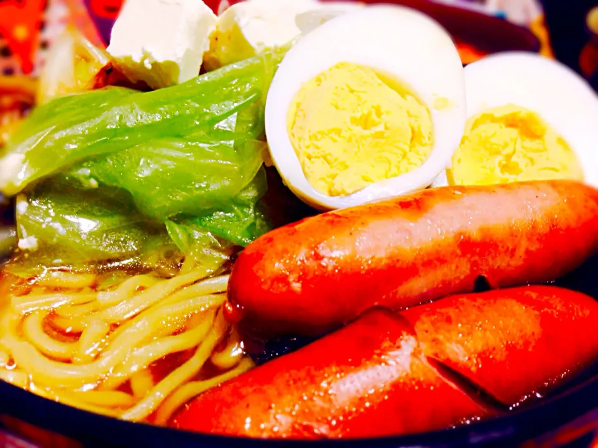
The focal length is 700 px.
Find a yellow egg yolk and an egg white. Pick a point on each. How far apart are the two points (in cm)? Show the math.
Yellow egg yolk: pixel (357, 129), depth ~ 14.7 cm
Egg white: pixel (387, 55), depth ~ 15.4 cm
Gap across the image ~ 1.9 cm
Depth gap = 15.4 - 14.7 = 0.7 cm
Total distance = sqrt(gap across the image**2 + depth gap**2) = sqrt(1.9**2 + 0.7**2) = 2.0 cm
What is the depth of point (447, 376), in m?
0.117
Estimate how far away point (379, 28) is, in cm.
15.7
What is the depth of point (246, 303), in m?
0.124
